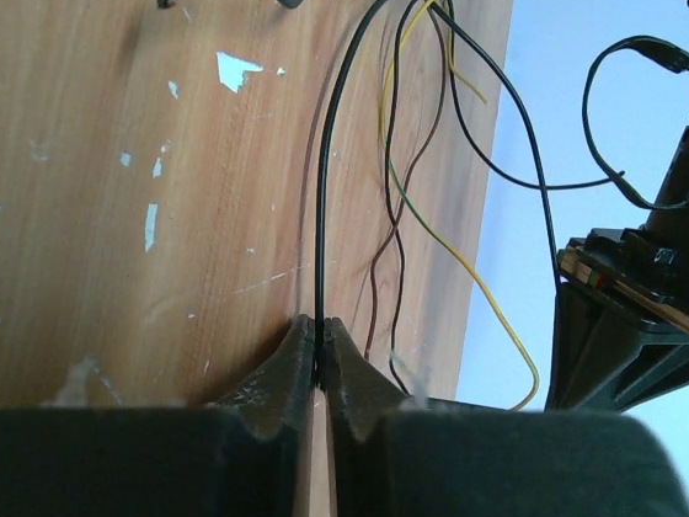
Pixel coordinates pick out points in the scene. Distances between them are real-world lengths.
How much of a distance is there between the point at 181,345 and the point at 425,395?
0.953 ft

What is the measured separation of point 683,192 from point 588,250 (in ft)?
0.140

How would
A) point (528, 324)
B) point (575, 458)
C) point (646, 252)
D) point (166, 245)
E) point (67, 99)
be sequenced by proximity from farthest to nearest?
1. point (528, 324)
2. point (646, 252)
3. point (166, 245)
4. point (67, 99)
5. point (575, 458)

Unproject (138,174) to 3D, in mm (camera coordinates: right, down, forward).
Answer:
(-37, -15, 85)

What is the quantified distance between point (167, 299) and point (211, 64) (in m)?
0.050

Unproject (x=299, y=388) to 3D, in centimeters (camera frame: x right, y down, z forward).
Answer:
(-0.8, 2.4, 8.9)

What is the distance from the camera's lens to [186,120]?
0.095m

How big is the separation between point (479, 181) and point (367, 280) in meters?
0.325

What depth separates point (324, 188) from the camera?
0.500ft

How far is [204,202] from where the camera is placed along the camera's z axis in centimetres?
10.3

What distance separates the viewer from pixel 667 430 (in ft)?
1.567

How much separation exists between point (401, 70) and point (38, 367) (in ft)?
0.642

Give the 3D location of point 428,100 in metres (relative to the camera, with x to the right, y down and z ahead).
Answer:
(0.047, -0.089, 0.272)

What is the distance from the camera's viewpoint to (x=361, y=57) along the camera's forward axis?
0.572ft

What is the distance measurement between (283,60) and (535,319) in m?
0.485

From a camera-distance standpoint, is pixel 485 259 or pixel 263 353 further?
pixel 485 259

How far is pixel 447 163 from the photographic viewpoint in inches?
13.42

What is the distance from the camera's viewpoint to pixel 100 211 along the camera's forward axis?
79mm

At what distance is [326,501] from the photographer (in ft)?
0.636

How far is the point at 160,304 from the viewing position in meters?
0.094

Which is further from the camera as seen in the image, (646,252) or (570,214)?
(570,214)

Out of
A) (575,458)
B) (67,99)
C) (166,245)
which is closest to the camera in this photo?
(575,458)

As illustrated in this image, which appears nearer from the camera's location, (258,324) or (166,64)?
(166,64)
